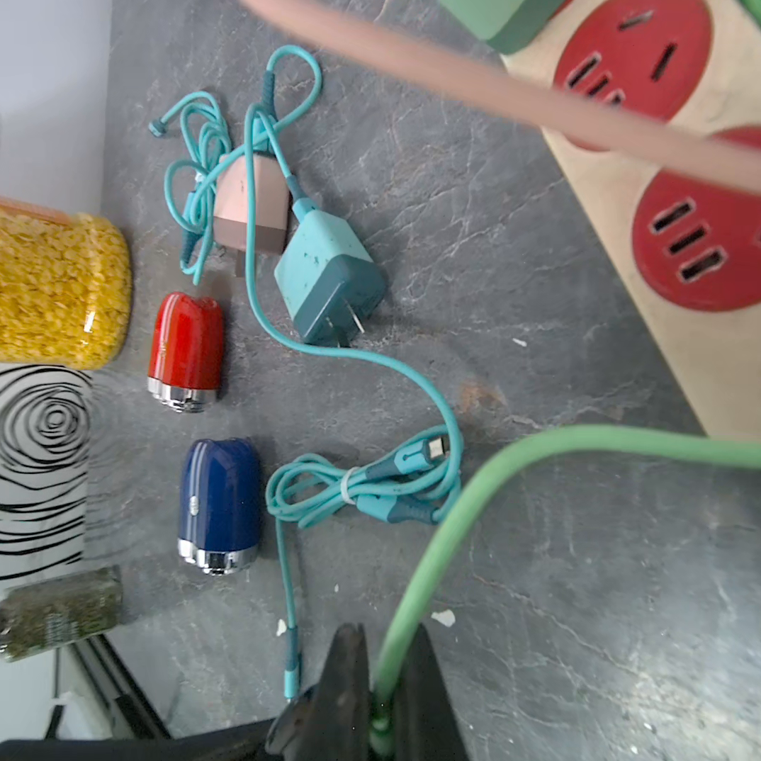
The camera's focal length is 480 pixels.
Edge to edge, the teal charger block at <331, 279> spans 4 centimetres.
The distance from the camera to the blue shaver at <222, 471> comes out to 27 centimetres.
